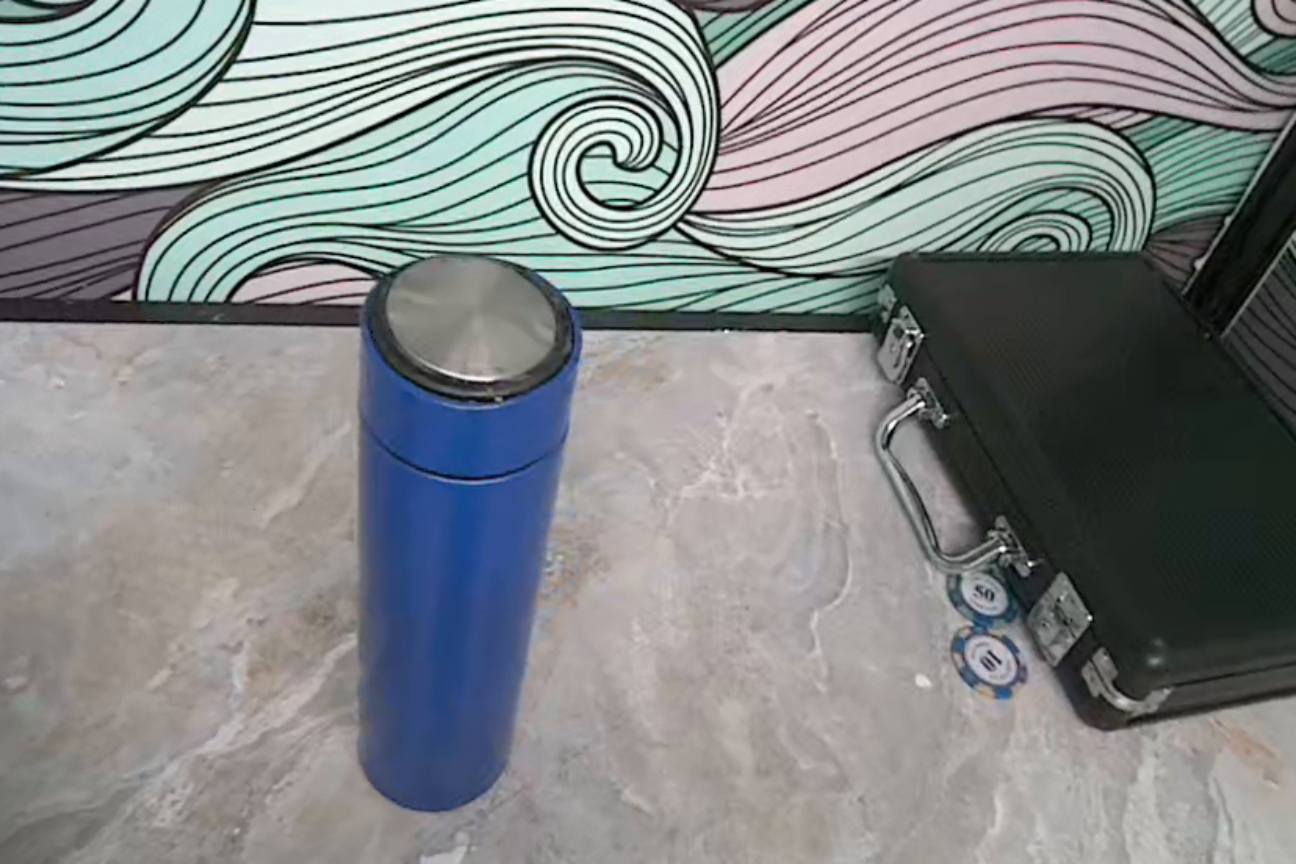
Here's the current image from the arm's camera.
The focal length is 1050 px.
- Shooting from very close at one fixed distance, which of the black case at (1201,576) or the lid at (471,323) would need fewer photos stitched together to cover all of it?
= the lid
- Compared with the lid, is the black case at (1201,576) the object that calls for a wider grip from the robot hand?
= yes
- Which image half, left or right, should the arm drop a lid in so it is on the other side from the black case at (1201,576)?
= left
